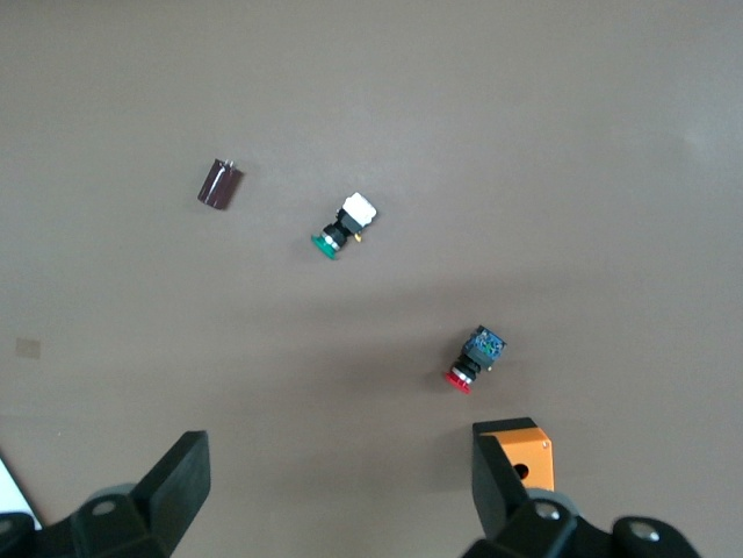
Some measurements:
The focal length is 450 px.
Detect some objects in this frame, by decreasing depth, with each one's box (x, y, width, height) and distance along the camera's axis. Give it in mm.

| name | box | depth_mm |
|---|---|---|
| orange block | [482, 427, 73, 64] | 509 |
| dark brown cylinder | [199, 159, 44, 51] | 507 |

